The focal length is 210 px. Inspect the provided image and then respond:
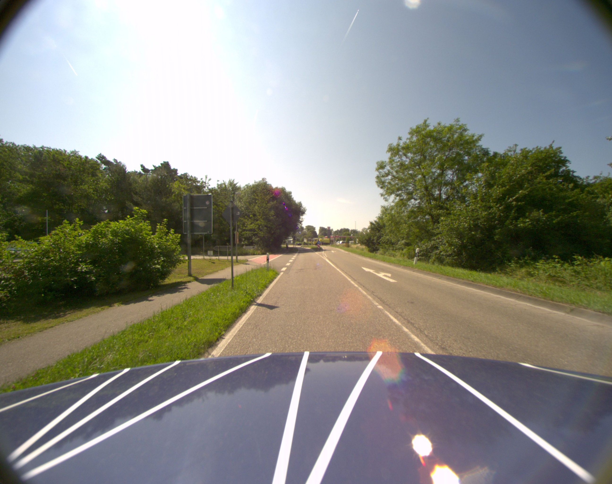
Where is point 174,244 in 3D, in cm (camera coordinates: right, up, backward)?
(-604, -1, -981)

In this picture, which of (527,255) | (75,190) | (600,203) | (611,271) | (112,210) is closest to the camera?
(611,271)

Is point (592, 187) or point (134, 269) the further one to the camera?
point (592, 187)

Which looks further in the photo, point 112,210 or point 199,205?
point 112,210

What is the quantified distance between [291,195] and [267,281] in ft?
142

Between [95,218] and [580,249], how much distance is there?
4470 cm

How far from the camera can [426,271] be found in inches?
388

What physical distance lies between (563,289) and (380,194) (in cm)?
1146

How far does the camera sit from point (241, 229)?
3849 centimetres

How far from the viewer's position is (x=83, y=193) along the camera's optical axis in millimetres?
27483

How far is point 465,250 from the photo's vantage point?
1122 cm

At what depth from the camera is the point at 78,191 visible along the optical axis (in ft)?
94.3

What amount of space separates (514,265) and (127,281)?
55.1 feet

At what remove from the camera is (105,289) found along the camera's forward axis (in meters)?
7.40

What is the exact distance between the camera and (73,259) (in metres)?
7.04

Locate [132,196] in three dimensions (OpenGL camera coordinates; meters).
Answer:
(-26.55, 7.20, -32.74)

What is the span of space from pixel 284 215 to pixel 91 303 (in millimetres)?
37519

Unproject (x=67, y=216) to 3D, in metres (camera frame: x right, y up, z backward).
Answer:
(-29.57, 3.44, -26.52)

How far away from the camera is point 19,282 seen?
6.00 metres

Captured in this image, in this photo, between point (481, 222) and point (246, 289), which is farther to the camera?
point (481, 222)

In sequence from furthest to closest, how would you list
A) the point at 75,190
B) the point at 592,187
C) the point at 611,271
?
the point at 75,190 → the point at 592,187 → the point at 611,271

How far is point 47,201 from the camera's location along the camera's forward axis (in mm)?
24954

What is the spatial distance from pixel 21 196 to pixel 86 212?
5.95 meters
